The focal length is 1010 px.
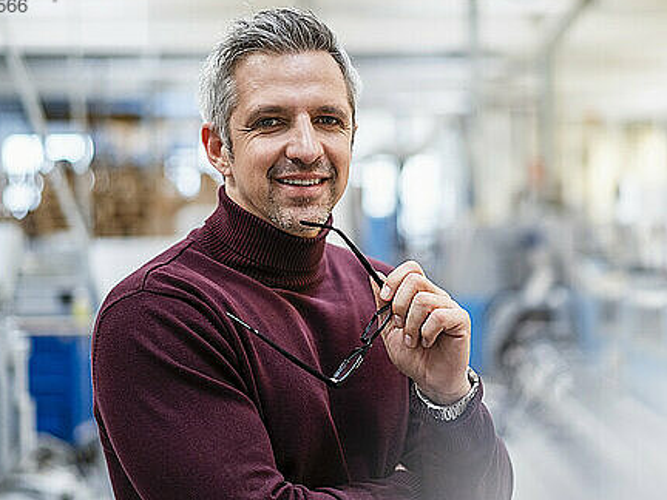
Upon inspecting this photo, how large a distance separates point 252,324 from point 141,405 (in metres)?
0.11

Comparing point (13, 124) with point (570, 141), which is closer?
point (13, 124)

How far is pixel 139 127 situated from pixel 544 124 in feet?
6.91

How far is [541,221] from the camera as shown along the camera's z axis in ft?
11.2

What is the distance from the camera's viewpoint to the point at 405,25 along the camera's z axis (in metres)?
3.19

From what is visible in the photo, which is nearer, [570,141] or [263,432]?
[263,432]

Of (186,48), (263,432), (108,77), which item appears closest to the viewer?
(263,432)

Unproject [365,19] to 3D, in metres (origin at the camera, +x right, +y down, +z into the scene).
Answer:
(0.09, -0.66, 2.87)

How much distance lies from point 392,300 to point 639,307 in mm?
2492

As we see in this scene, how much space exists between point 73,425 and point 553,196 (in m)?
1.91

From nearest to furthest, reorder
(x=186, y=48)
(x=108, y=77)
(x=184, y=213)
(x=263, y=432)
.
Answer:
1. (x=263, y=432)
2. (x=186, y=48)
3. (x=108, y=77)
4. (x=184, y=213)

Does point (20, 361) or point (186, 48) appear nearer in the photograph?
point (186, 48)

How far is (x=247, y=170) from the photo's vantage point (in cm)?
83

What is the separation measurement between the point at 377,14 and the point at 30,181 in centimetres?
208

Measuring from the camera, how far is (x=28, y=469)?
3014mm

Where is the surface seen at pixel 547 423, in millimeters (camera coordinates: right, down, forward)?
(775, 630, 3618)

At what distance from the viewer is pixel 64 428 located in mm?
3757

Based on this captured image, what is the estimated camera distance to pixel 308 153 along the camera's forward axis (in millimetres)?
802

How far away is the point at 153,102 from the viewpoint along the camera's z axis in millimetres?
3365

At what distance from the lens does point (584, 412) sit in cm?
345

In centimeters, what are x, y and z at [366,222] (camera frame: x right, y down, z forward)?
(11, -9, 329)

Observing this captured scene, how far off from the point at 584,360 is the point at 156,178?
1.86 m

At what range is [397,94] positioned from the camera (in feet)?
11.5
